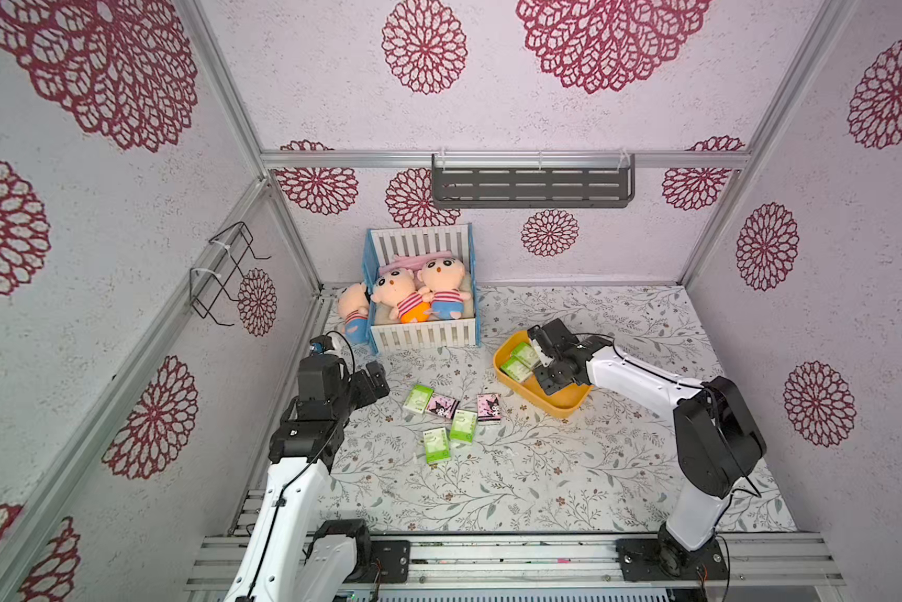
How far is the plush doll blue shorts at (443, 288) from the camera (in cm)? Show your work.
Opposite edges: (437, 257), (449, 318)
Real size ≈ 16.9 cm
Size in pixels = √((449 − 437)² + (318 − 257)²) = 62 px
Focal length ≈ 390 px
Depth = focal length × real size / size in pixels = 390 × 16.9 / 62 = 106.3 cm
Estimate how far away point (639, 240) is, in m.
1.176
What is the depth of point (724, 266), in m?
1.098
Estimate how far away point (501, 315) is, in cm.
117.5
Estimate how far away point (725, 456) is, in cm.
49.2
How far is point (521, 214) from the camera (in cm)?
110.2
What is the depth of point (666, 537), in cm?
67.1
